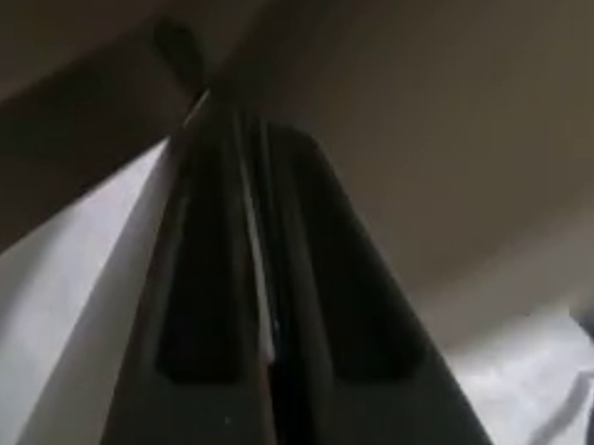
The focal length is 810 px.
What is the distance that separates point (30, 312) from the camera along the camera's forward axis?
69.3 centimetres

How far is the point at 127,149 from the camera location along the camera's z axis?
698mm

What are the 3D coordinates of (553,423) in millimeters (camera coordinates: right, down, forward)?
(273, 218, 932)

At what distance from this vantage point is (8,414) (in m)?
0.66

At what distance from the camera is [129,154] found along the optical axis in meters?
0.70

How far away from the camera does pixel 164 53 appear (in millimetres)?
631

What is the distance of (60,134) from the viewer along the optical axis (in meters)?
0.67

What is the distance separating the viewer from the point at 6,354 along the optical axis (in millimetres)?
670

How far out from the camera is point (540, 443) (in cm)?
91.2

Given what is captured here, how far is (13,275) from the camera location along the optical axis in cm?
69.7
